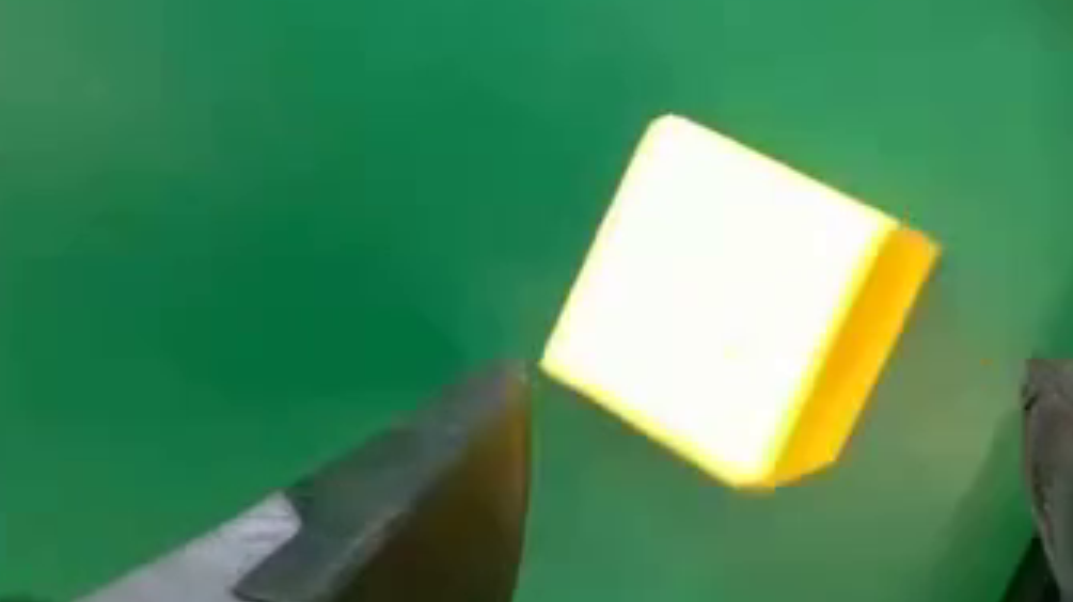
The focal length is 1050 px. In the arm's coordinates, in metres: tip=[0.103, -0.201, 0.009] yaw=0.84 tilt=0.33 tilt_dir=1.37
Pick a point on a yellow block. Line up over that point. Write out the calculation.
Yellow block: pixel (738, 302)
Spot straight below the gripper: (796, 401)
Error right in the picture ≈ -0.005 m
Error up in the picture ≈ 0.010 m
Picture right, in the arm's axes = (cos(yaw), sin(yaw)) = (cos(0.84), sin(0.84)) = (0.667, 0.745)
Picture up, in the arm's axes = (-sin(yaw), cos(yaw)) = (-0.745, 0.667)
Move = error right · picture right + error up · picture up = -0.005 · (0.667, 0.745) + 0.010 · (-0.745, 0.667) = (-0.011, 0.003) m
Goal = tip + move = (0.103, -0.201) + (-0.011, 0.003) = (0.092, -0.198) m
Length of the move = √((-0.011)² + 0.003²) = 0.011 m
Lined up before moving (within 0.02 m)? 0.011 < 0.02, so yes
